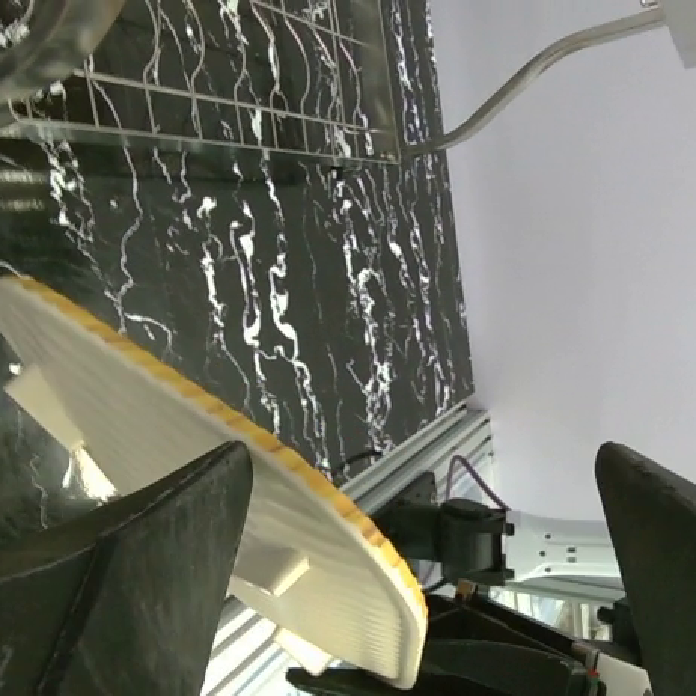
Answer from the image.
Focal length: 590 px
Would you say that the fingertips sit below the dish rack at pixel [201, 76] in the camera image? yes
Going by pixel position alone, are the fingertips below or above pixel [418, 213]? below
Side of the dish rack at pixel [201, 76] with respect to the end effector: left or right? left
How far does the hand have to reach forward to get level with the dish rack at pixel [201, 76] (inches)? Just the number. 15.4
